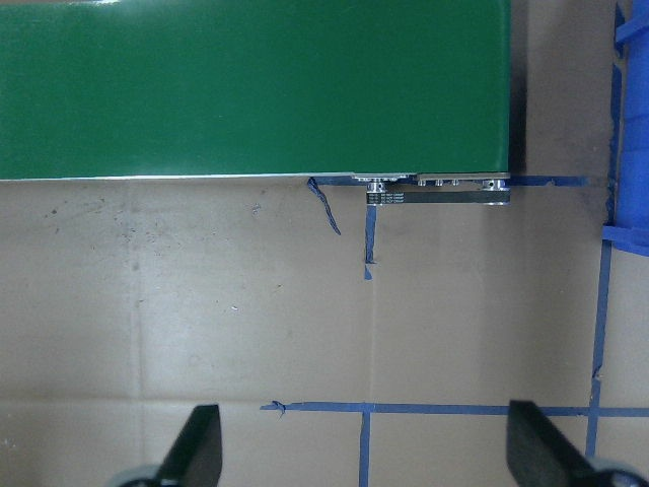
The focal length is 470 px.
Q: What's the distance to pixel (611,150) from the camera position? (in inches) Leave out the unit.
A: 18.3
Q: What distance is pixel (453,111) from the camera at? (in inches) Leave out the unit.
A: 15.7
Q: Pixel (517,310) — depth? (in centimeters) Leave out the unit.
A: 48.6
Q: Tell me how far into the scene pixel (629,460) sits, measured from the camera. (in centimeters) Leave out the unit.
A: 49.8
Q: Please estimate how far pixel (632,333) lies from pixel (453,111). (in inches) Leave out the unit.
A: 12.0
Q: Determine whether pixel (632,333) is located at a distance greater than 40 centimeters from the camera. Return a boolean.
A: true
